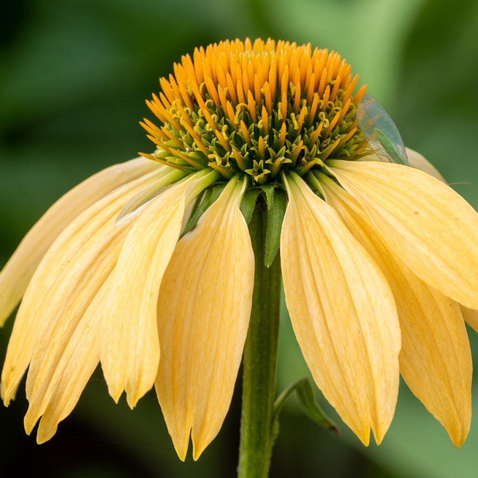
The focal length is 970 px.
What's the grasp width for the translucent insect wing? Roughly 5 mm.
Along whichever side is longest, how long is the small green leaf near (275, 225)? Roughly 11 mm.
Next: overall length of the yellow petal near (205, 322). Roughly 36 mm.
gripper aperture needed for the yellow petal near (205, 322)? Roughly 11 mm.
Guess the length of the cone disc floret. Roughly 34 mm.
